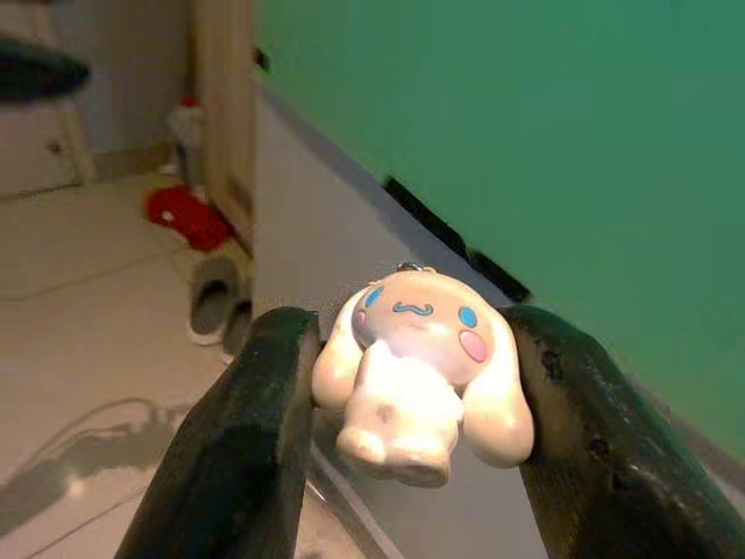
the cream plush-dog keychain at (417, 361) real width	37 mm
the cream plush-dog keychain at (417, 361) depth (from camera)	77 mm
